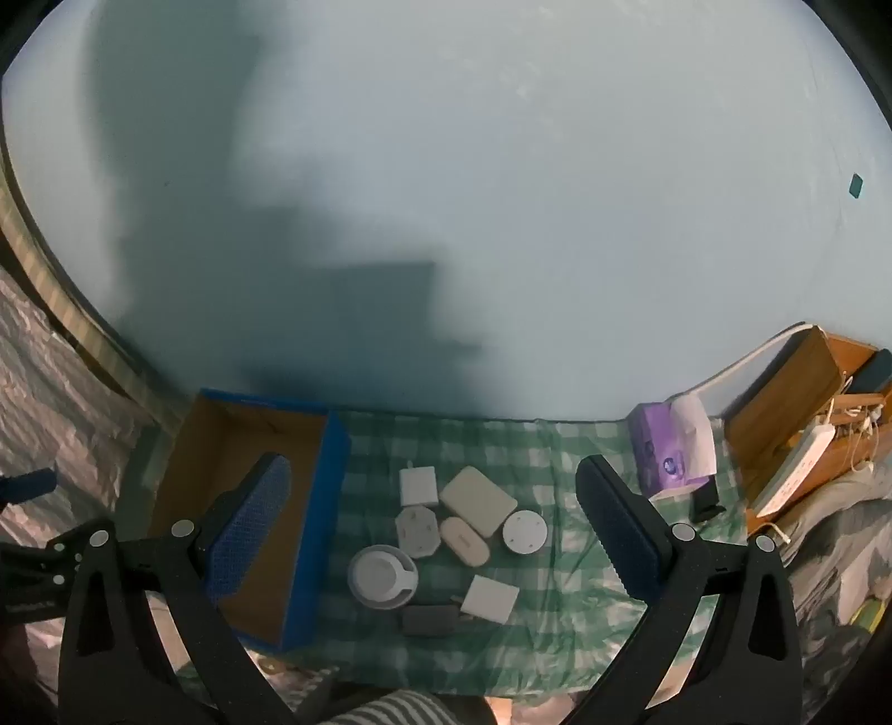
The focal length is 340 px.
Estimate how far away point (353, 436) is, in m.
0.492
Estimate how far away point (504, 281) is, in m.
0.298
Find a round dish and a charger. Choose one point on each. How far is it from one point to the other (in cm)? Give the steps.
Round dish: pixel (384, 576), depth ≈ 30.9 cm
Charger: pixel (418, 487), depth ≈ 42.3 cm
Offset across the image ≈ 7.3 cm
Depth offset = 42.3 - 30.9 = 11.4 cm
Distance = √(offset across the image² + depth offset²) = √(7.3² + 11.4²) = 13.5 cm
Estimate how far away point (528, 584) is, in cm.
36.1
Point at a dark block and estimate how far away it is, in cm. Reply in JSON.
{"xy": [427, 619], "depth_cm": 31.2}
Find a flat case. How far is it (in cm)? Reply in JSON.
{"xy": [479, 500], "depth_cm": 41.0}
